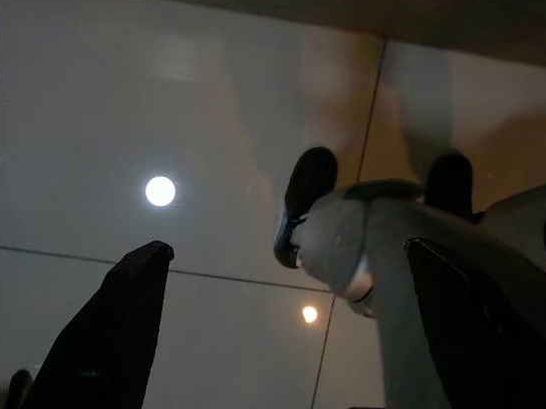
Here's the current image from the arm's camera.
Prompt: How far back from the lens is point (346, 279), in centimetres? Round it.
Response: 29

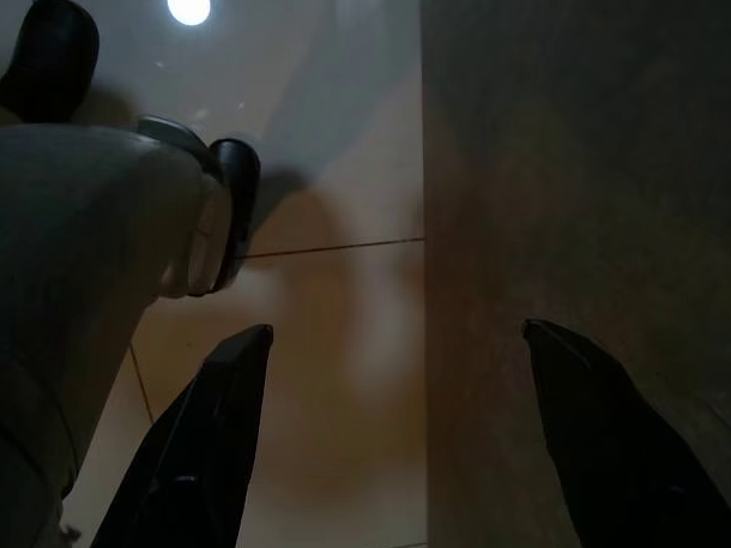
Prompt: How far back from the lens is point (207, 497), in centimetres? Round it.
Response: 7

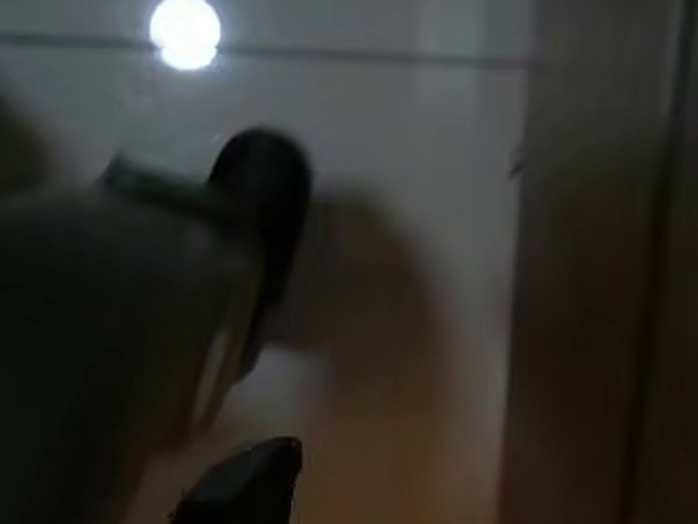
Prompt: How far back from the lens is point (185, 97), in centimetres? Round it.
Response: 59

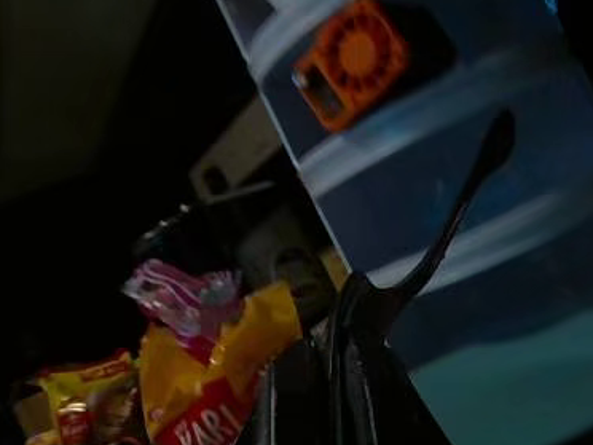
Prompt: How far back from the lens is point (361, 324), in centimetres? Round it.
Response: 11

